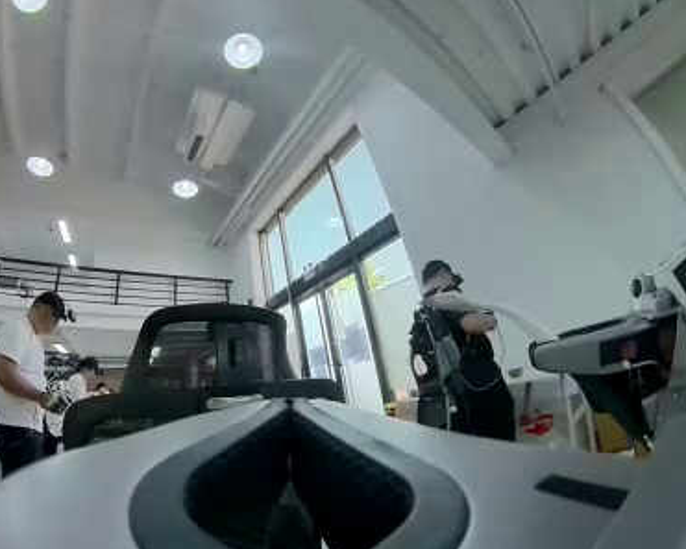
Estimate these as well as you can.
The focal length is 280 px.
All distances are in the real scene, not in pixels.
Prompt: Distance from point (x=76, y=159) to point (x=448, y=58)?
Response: The segment joining point (x=448, y=58) and point (x=76, y=159) has a length of 6.28 m.

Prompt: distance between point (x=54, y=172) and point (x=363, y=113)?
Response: The distance separating point (x=54, y=172) and point (x=363, y=113) is roughly 5.83 m.

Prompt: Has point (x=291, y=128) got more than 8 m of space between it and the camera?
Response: No.

